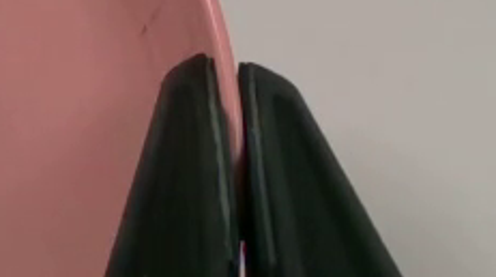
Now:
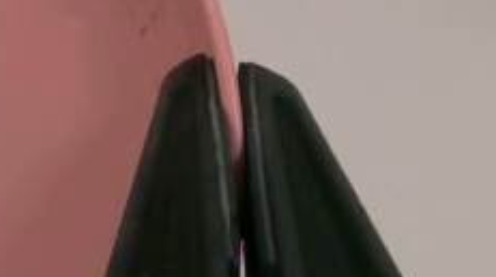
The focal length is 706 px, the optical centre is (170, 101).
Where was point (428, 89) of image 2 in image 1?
out of view
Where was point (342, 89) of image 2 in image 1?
out of view
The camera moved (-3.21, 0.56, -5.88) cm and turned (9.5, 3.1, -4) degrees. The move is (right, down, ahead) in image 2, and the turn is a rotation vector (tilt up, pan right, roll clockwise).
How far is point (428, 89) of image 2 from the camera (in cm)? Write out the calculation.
In image 1: out of view, so can't triangulate
Depth ≈ 53.8 cm
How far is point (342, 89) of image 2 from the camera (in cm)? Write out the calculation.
In image 1: out of view, so can't triangulate
Depth ≈ 52.9 cm
